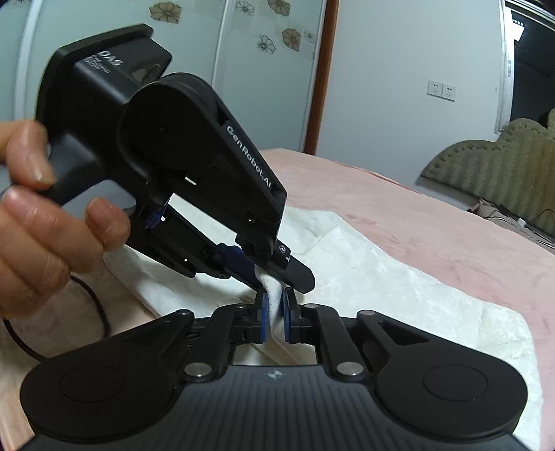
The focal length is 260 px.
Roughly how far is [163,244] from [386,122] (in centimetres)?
165.5

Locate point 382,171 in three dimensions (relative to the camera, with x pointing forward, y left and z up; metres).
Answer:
(1.541, -0.676, 0.424)

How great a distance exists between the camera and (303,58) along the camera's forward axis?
1.370 metres

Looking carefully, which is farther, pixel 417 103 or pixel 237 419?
pixel 417 103

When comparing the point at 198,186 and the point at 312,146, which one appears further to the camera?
the point at 312,146

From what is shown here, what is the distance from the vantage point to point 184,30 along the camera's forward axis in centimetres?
69.6

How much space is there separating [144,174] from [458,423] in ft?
0.433

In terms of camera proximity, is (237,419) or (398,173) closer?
(237,419)

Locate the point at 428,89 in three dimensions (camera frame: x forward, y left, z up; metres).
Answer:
(1.179, -0.912, 0.900)

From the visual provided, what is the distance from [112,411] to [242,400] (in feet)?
0.099

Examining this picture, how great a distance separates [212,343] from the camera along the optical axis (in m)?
0.068

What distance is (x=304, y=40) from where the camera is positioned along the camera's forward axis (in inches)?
51.03

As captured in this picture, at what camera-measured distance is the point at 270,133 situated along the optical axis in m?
1.419

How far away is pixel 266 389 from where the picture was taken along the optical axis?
0.052 meters

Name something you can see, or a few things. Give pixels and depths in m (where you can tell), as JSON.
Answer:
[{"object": "pink bed", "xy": [433, 215], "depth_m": 0.564}, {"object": "white pants", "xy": [382, 278]}]

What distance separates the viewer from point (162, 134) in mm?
89

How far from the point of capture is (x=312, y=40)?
4.439 feet

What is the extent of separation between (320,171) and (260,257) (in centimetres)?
64.5
